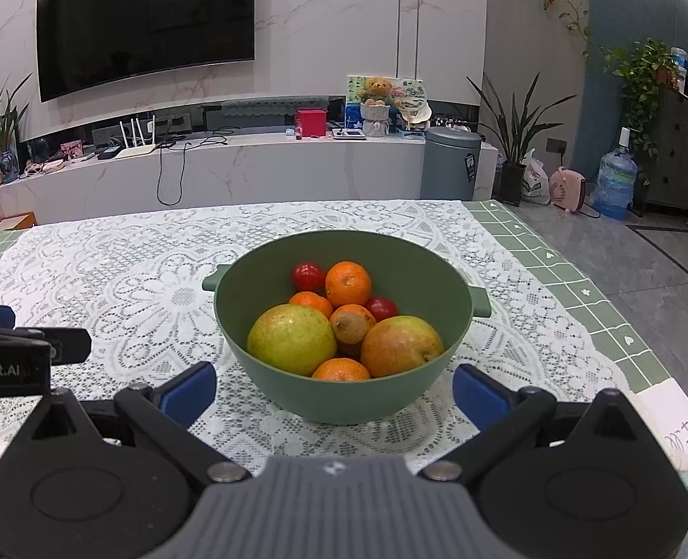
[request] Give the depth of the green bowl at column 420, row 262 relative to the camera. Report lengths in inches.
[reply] 13.1 in.
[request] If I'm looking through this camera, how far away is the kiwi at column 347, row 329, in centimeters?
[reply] 28.3 cm.
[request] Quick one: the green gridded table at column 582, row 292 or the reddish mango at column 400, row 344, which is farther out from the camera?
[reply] The green gridded table.
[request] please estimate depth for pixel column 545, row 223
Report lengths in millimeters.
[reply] 1672 mm.
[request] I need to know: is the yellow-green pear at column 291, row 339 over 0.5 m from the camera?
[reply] Nope.
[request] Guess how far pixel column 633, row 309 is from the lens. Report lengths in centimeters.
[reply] 106.9 cm.
